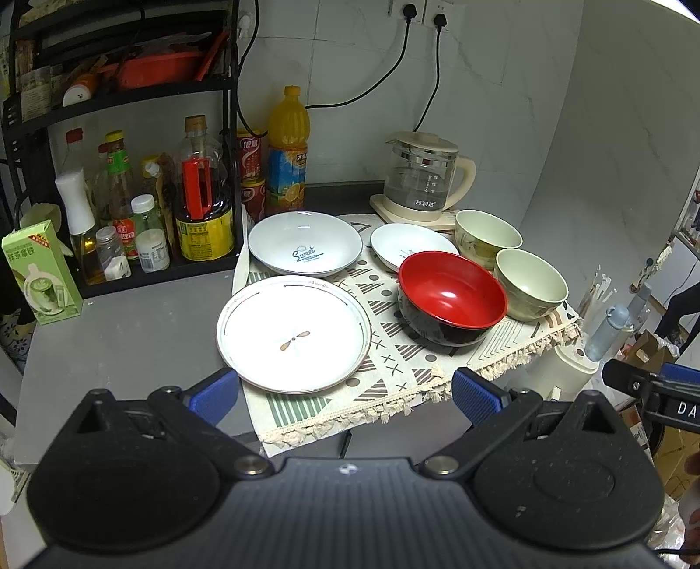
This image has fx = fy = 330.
[request] Please report the distance between the lens and the grey counter located at <127, 324>.
a) 2.507 m
b) 0.409 m
c) 1.370 m
d) 0.749 m
[reply] b)
[request] Depth to the surface at <370, 382>, please.
a) 0.390 m
b) 0.188 m
[reply] a)
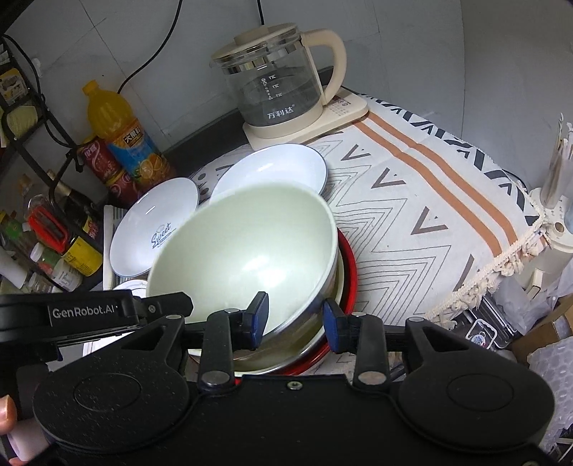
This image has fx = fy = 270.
[request] Please report the distance between the lens and the cream bowl located at <297, 355>.
a) 0.219 m
b) 0.341 m
c) 0.140 m
[reply] c)
[request] Depth to the pale green bowl located at <247, 258>, please.
a) 0.150 m
b) 0.221 m
c) 0.480 m
d) 0.326 m
[reply] b)
